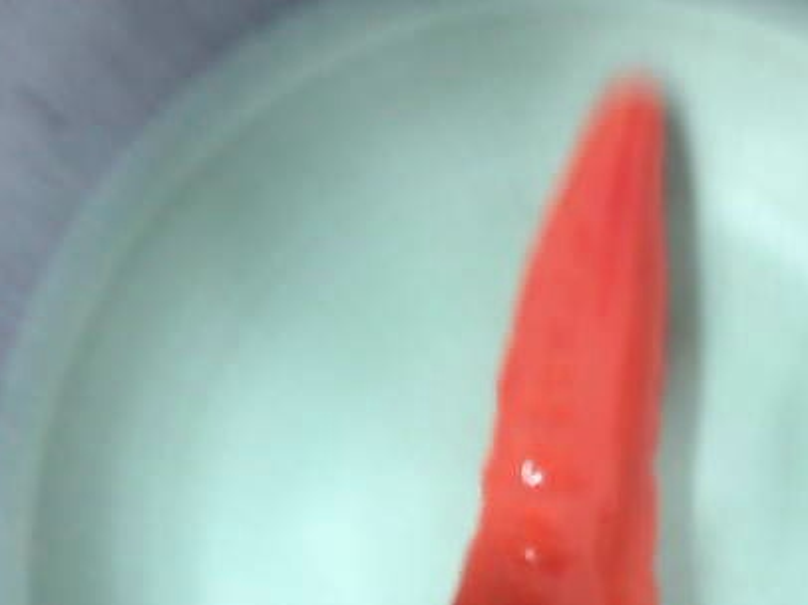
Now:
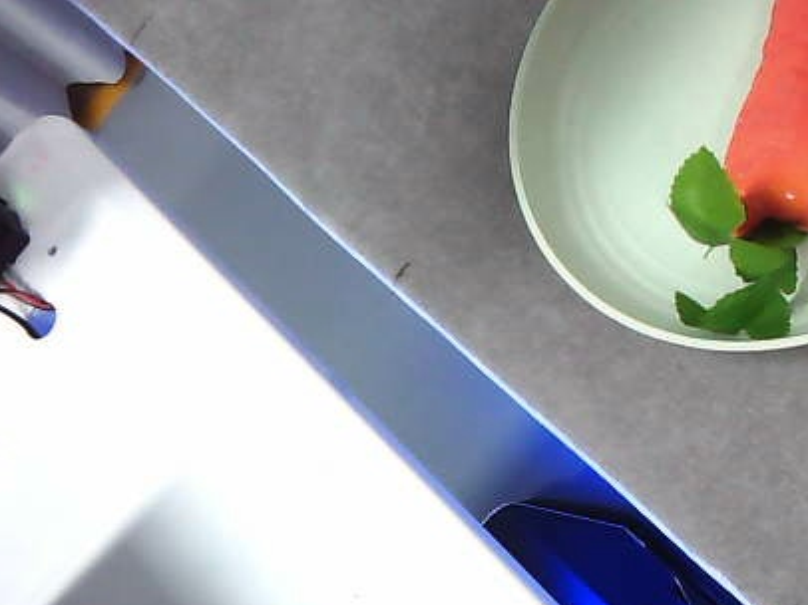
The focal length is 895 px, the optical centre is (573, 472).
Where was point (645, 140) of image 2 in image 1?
[312, 568]
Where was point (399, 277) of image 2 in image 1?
out of view
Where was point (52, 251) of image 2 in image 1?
out of view
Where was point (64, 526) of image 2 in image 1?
out of view
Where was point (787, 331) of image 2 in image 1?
out of view
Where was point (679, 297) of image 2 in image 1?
out of view
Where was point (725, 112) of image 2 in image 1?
[460, 526]
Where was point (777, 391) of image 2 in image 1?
out of view
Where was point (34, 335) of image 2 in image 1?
out of view
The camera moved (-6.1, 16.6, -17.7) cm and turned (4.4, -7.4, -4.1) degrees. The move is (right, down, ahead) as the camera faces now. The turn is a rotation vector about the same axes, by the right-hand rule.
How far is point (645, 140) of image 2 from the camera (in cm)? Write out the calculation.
Same point in image 1: (312, 568)
Lens distortion: small
Without the rotation = (312, 568) rotated by (-4.4, 7.4, 4.1) degrees = (423, 620)
Disparity in y = 620 − 140 = 480 px
Pixels from centre = 620 − 472 = 148 px
Depth = (focal length × move down − pixels from centre × move ahead) ÷ disparity = (895 × 16.6 − 148 × (-17.7)) ÷ 480 = (14857 − (-2619.6)) ÷ 480 = 17476.6 ÷ 480 = 36.4 cm
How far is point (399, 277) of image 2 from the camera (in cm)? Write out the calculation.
Same point in image 1: out of view, so can't triangulate
Depth by eye ≈ 39.2 cm
